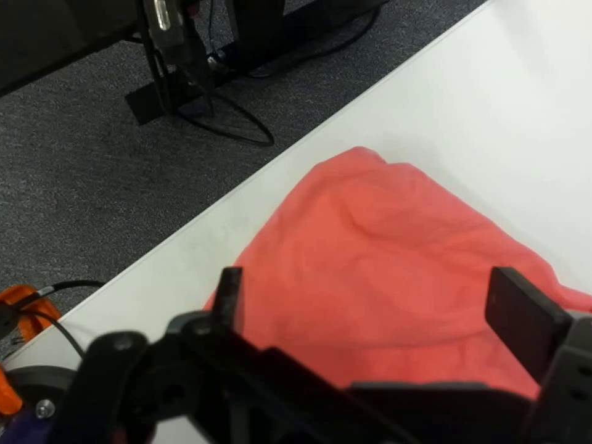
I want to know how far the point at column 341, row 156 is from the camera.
32 cm
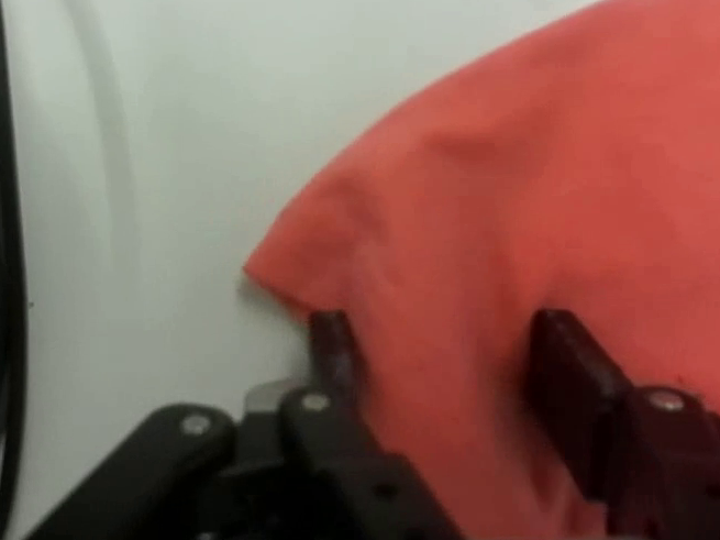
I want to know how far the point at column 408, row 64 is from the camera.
17 cm
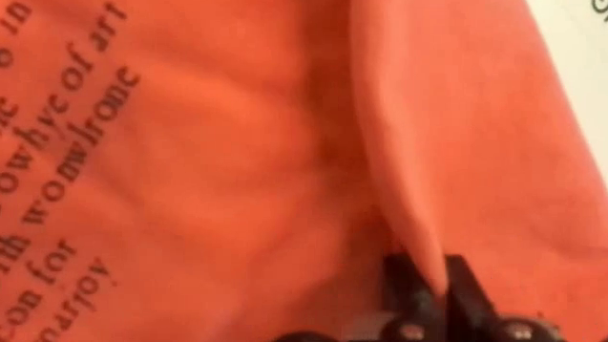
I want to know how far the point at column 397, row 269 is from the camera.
16 cm
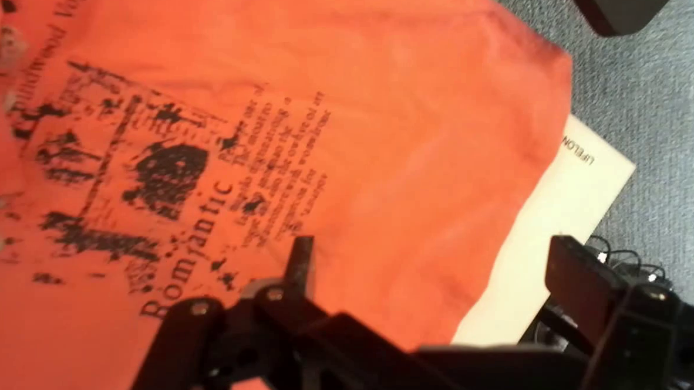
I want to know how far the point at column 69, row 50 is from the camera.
23 cm
